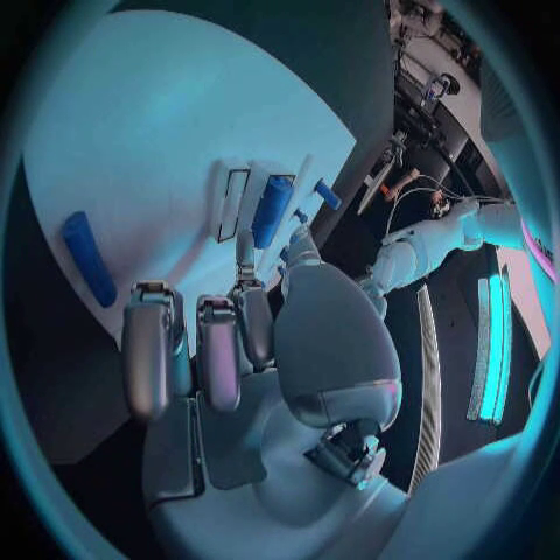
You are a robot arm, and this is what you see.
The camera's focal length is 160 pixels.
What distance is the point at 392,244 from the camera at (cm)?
33.2

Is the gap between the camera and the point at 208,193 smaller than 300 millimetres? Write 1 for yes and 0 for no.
1

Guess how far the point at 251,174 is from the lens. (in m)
0.106

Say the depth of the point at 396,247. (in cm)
31.7

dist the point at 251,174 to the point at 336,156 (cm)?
19.3

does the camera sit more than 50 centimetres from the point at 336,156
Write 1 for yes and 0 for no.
0

